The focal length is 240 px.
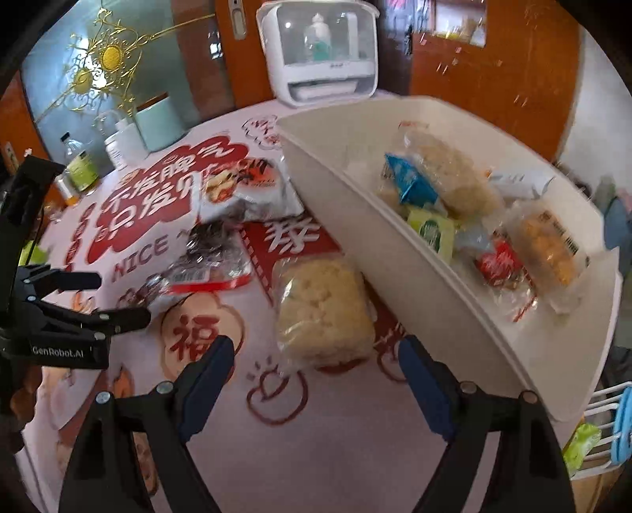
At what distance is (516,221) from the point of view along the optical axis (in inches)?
6.28

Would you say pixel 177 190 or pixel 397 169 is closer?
pixel 397 169

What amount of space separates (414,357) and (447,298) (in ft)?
0.096

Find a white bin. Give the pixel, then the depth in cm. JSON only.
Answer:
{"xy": [415, 276], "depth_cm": 11.3}

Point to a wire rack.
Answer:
[604,414]

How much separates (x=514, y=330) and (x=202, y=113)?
0.802 meters

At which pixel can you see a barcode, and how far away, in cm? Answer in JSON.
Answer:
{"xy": [189, 276], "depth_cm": 19.6}

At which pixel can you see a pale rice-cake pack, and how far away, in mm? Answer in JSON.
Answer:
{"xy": [322, 311], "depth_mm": 148}

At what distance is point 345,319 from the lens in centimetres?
14.4

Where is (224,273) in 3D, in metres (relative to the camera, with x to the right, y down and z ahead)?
(-0.081, 0.001, 0.203)

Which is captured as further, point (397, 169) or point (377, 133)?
point (377, 133)

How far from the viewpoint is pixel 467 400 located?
2.41 inches

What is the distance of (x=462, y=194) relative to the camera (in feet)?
0.518

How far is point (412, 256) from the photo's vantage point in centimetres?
10.6

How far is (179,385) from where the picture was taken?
0.230 ft

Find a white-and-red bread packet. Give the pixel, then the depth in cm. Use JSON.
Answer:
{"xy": [245, 185], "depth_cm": 21.5}

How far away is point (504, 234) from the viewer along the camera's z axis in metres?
0.164

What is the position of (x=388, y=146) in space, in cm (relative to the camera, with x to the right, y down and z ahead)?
(9.6, -16.9, 28.2)

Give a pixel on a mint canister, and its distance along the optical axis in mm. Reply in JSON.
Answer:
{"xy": [157, 122], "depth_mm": 383}

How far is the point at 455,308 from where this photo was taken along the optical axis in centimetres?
9.1

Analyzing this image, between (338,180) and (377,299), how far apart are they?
0.093m

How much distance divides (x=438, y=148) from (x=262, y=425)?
0.249 meters
